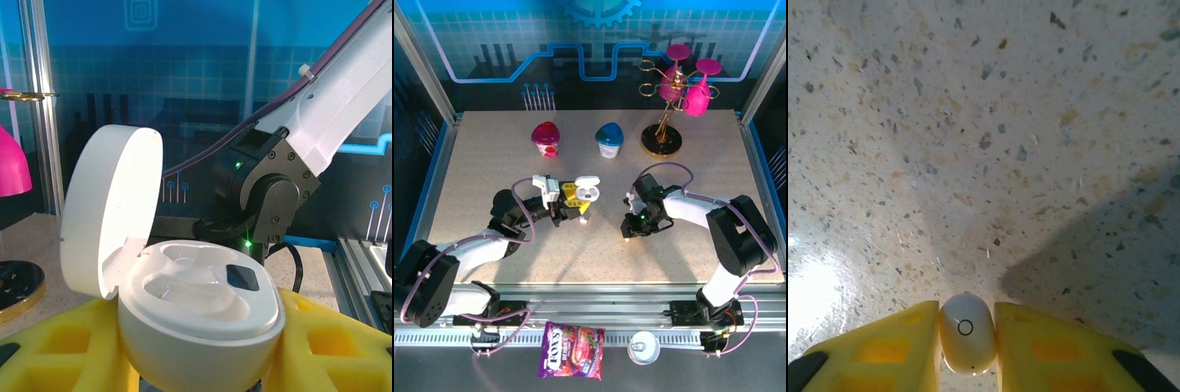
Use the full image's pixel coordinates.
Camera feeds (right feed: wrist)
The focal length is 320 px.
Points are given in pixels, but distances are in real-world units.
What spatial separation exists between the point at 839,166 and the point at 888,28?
47 millimetres

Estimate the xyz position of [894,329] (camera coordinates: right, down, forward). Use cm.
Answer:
(-2.0, 3.1, 7.1)

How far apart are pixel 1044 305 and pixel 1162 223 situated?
0.037 meters

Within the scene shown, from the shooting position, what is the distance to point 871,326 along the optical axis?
0.238 ft

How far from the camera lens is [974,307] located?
0.086 m

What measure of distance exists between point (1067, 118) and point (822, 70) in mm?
74

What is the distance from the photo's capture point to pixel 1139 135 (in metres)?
0.067

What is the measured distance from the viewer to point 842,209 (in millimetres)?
110

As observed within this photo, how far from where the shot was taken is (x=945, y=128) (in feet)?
0.275

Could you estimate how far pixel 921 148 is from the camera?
0.291 feet

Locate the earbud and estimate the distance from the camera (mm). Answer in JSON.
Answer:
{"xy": [966, 337], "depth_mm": 84}

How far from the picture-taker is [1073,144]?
72 millimetres

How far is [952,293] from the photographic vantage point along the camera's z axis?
0.102m

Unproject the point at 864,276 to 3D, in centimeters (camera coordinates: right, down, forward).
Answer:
(-4.5, 3.0, 11.7)

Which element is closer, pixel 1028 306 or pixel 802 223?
pixel 1028 306

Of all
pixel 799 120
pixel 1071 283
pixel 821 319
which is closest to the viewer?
pixel 1071 283

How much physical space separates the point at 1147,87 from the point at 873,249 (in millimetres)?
93

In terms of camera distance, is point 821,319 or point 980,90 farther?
point 821,319
